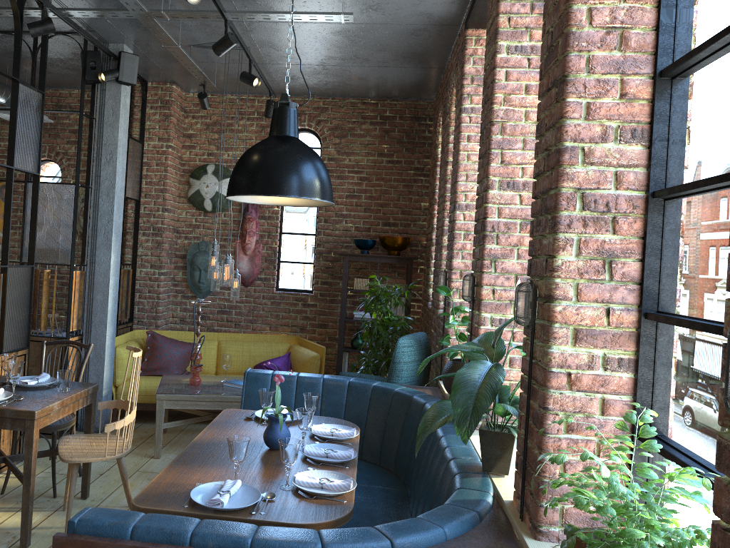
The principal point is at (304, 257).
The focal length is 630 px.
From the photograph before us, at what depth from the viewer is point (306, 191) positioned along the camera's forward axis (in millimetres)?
2803

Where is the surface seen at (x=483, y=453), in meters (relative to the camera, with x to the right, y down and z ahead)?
(0.68, 0.74, 2.39)

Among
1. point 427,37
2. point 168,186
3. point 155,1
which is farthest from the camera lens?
point 168,186

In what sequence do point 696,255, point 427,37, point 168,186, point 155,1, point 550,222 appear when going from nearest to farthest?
1. point 696,255
2. point 550,222
3. point 155,1
4. point 427,37
5. point 168,186

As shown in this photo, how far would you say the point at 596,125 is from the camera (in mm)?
1811

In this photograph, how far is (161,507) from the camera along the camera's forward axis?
7.52 feet

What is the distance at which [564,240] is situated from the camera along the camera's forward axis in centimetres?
182

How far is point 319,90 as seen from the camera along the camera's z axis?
649 cm

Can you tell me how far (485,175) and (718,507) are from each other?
7.65ft

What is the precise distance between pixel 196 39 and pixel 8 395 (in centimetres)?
312

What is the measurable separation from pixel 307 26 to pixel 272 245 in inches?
103

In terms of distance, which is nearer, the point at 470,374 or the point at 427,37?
the point at 470,374

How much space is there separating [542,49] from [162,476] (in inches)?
85.7

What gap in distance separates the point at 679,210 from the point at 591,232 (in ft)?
0.74

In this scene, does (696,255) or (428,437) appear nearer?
(696,255)

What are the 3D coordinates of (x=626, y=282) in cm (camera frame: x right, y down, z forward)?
(93, 7, 181)

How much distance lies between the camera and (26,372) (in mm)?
4552

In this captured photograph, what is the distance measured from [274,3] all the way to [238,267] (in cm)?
308

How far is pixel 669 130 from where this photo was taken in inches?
69.7

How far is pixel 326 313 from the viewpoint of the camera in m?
6.66

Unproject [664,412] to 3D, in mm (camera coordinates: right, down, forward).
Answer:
(976, 419, 1707)

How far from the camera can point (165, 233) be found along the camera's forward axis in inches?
256

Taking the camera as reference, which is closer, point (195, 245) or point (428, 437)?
point (428, 437)
